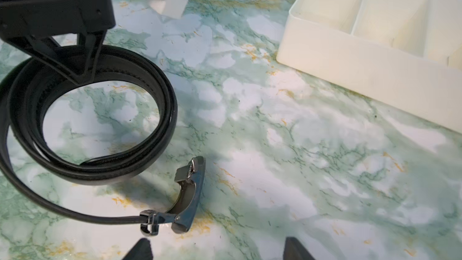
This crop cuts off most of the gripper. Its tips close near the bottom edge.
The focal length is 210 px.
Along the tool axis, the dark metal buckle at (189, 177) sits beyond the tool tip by 99 millimeters.
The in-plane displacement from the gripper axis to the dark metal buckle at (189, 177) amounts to 23 millimeters left and 39 millimeters down.
